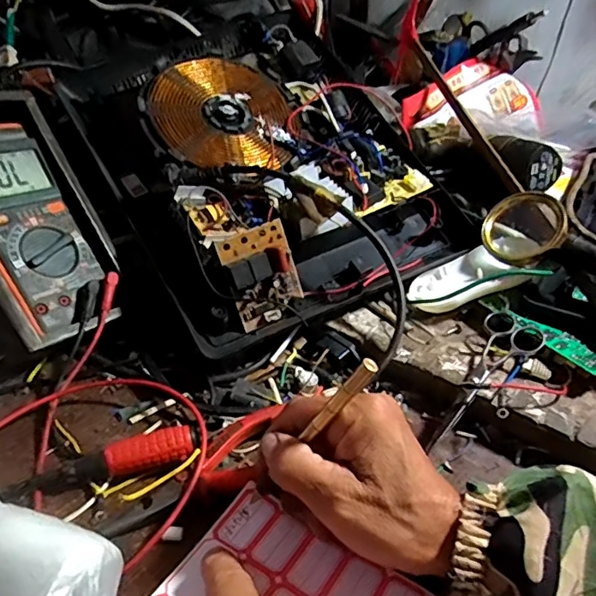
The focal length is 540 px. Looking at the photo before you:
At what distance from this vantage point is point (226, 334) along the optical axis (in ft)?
1.419

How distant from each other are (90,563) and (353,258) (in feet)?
1.040

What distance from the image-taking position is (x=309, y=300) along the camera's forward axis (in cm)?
45.5

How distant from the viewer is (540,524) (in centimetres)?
25.0

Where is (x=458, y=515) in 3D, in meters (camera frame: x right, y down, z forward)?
(0.082, 0.112, 0.270)

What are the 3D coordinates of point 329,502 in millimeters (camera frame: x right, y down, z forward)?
(15, 101, 262)

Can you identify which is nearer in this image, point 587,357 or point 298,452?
point 298,452

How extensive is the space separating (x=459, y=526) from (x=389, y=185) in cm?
32.3

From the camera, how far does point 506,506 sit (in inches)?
10.74

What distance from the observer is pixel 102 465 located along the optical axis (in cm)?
34.4

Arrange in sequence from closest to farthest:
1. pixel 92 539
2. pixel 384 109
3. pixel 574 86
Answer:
1. pixel 92 539
2. pixel 384 109
3. pixel 574 86

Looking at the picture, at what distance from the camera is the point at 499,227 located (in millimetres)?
506

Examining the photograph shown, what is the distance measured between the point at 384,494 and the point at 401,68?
25.46 inches

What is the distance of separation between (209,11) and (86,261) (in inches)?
20.43

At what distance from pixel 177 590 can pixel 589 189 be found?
1.749 ft

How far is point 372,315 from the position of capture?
45.6 cm

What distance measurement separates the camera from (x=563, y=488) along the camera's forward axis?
0.858 feet

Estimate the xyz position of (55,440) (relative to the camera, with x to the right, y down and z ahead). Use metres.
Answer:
(-0.166, 0.098, 0.373)

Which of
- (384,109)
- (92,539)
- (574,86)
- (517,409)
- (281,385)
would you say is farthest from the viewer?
(574,86)

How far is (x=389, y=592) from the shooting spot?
28.3 cm

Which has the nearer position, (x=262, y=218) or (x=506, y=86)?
(x=262, y=218)

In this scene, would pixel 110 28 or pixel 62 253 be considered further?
pixel 110 28

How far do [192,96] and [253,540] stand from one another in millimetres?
398
